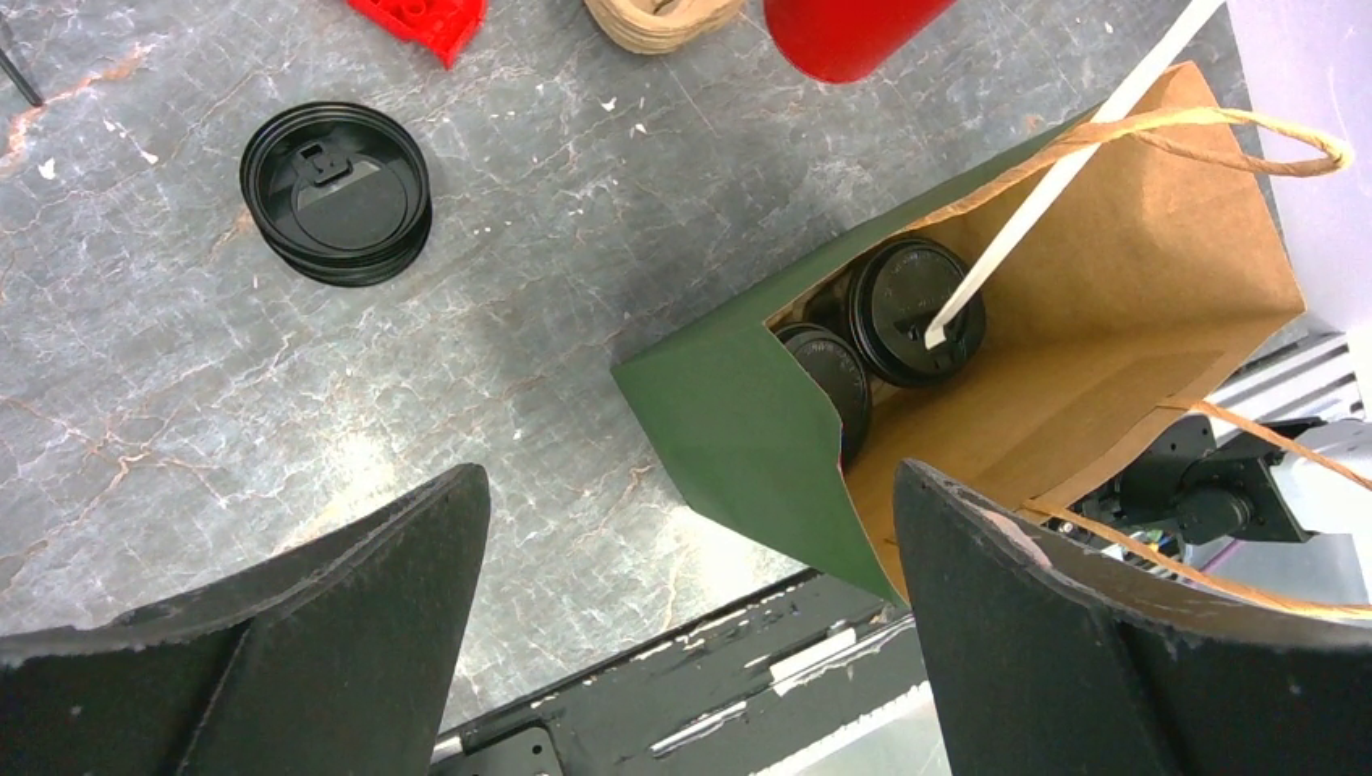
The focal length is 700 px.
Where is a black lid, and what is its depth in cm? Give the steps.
Position in the image: (330, 173)
Edge pixels: (335, 102), (335, 283)
Size in the image = 283 - 102 = 181 px
Real size ≈ 10.0 cm
Depth = focal length · real size / size in the image = 700 · 10.0 / 181 = 38.7 cm
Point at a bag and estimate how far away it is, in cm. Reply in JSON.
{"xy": [1141, 291], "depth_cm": 32.7}
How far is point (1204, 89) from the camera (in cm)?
26.8
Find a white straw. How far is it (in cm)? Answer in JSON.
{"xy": [1002, 249], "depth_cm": 32.5}
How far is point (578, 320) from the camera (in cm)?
46.1
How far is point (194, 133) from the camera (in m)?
0.397
